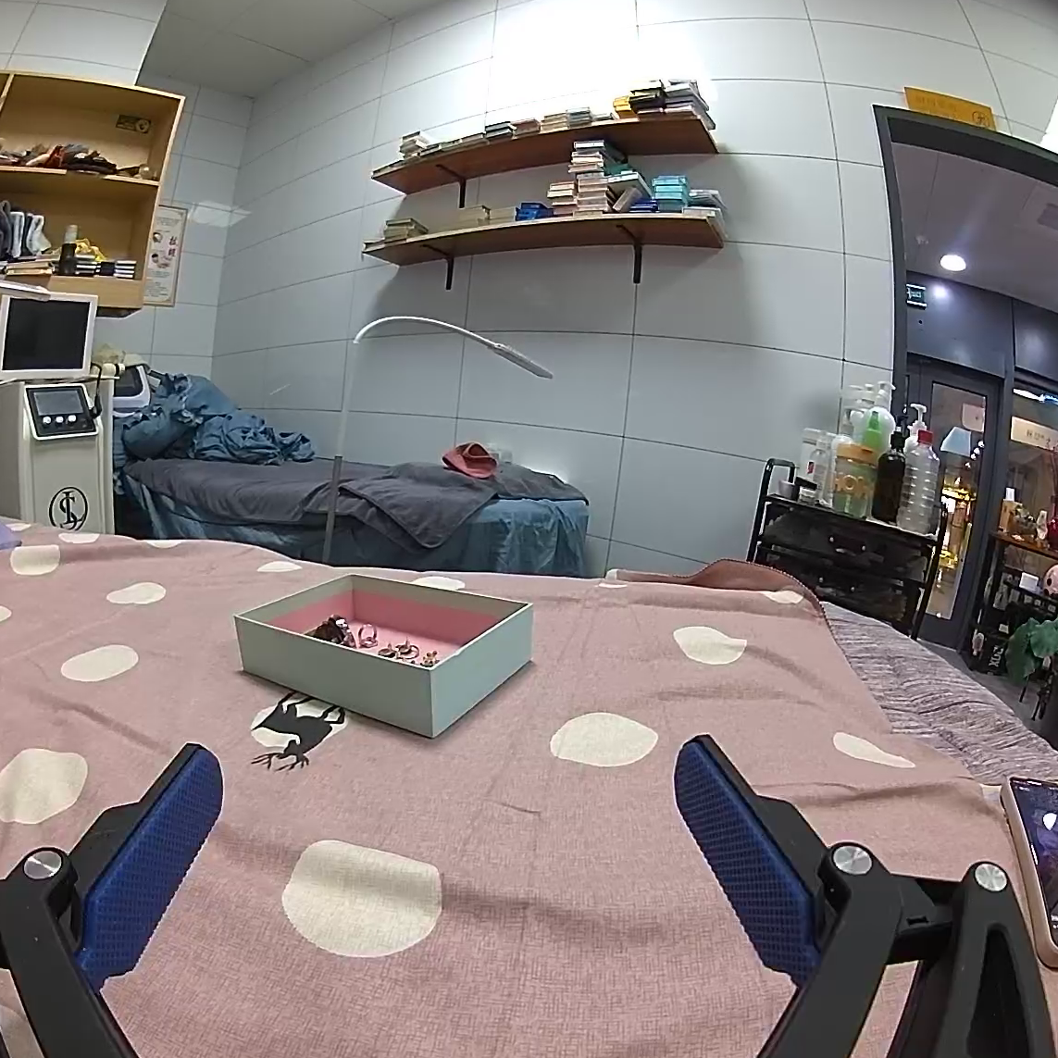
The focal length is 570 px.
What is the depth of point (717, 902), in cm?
19.3
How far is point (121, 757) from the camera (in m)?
0.297
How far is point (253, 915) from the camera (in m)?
0.192
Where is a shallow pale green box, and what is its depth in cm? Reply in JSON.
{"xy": [416, 700], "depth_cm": 35.5}
